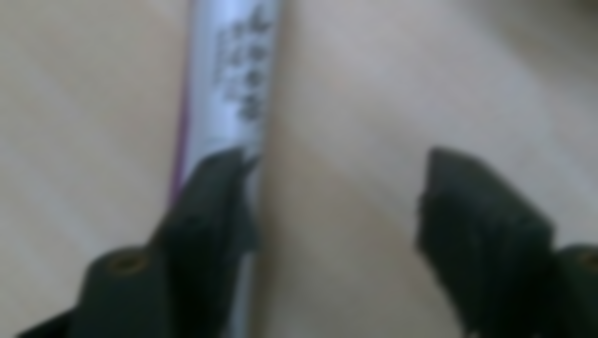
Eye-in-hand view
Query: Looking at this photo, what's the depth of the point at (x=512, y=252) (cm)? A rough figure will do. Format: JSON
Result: {"answer_cm": 7}
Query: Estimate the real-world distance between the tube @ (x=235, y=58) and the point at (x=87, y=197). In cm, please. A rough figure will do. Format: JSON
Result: {"answer_cm": 8}
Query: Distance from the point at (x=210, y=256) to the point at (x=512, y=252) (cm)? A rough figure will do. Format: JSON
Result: {"answer_cm": 5}
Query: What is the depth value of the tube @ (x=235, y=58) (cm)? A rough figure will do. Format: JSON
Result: {"answer_cm": 12}
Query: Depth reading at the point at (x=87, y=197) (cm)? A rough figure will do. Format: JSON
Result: {"answer_cm": 16}
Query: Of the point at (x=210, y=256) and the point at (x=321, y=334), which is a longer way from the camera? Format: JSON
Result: {"answer": "point at (x=321, y=334)"}
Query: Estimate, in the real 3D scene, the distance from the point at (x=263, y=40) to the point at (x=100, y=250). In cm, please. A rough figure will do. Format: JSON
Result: {"answer_cm": 9}
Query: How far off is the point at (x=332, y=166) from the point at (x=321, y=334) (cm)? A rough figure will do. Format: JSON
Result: {"answer_cm": 5}
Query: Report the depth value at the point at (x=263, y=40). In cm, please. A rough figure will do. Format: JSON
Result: {"answer_cm": 13}
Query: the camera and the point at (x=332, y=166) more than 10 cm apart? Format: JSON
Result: {"answer": true}
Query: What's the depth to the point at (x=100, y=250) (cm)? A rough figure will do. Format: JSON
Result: {"answer_cm": 16}
